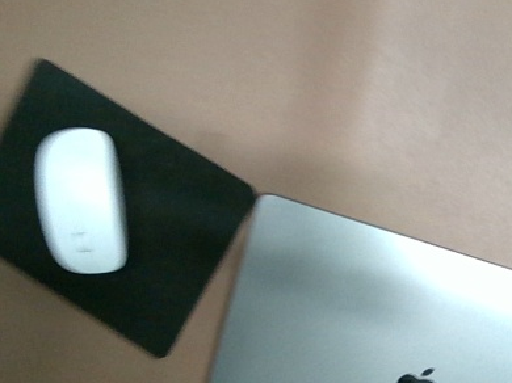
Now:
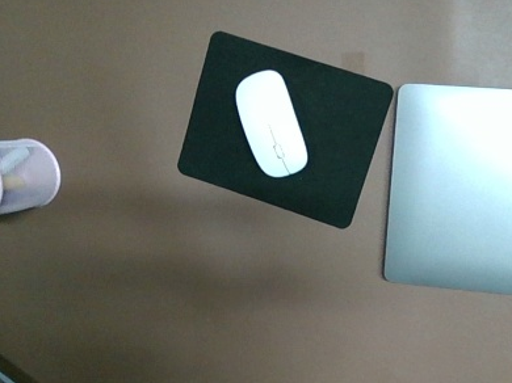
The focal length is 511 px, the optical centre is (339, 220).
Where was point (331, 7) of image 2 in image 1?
[197, 65]
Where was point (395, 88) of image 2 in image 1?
[258, 195]
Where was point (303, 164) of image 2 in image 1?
[119, 264]
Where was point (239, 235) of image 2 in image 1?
[21, 332]
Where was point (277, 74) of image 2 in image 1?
[107, 136]
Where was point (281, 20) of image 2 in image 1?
[129, 66]
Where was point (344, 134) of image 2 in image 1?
[181, 237]
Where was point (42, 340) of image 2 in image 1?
out of view
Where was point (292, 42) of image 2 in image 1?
[136, 99]
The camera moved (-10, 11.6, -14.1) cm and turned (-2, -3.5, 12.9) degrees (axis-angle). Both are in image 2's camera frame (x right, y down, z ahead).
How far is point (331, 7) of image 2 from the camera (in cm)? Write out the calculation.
Match in image 1: (197, 65)
Lens distortion: small
Corrected for the turn = (197, 65) rotated by (2, 3.5, -12.9) degrees = (196, 80)
Disparity in x = 196 - 331 = -135 px
Pixels from centre = 196 - 339 = -143 px
Depth = (focal length * move right - pixels from centre * move ahead) / disparity = (511 * (-10) - (-143) * (-14.1)) / (-135) = (-5110 - 2016.3) / (-135) = -7126.3 / (-135) = 52.8 cm
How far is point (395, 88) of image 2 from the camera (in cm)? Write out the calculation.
Match in image 1: (258, 195)
Lens distortion: small
Corrected for the turn = (258, 195) rotated by (2, 3.5, -12.9) degrees = (284, 193)
Disparity in x = 284 - 395 = -111 px
Pixels from centre = 284 - 339 = -55 px
Depth = (focal length * move right - pixels from centre * move ahead) / disparity = (511 * (-10) - (-55) * (-14.1)) / (-111) = (-5110 - 775.5) / (-111) = -5885.5 / (-111) = 53.0 cm
